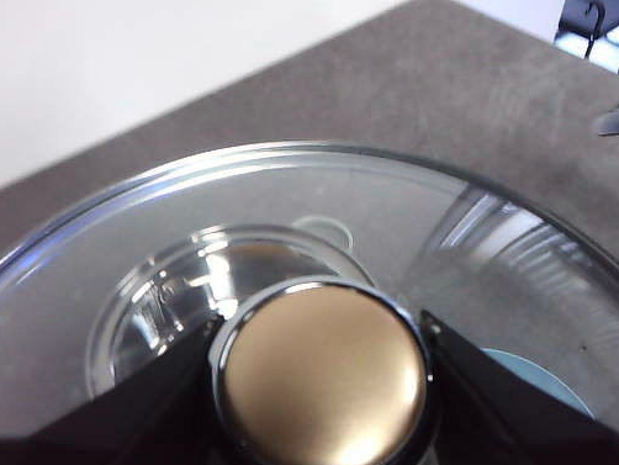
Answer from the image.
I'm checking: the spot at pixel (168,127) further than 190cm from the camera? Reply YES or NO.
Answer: NO
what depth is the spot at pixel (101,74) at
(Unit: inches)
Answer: I'd estimate 30.6in.
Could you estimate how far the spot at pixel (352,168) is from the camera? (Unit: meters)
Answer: About 0.221m from the camera.
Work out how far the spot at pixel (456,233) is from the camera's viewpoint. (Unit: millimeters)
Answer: The spot at pixel (456,233) sits about 223mm away.
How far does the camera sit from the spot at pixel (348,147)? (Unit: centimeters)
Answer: Maybe 21.9cm.
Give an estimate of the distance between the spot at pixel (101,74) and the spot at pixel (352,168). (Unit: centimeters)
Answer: The distance is about 66.4cm.
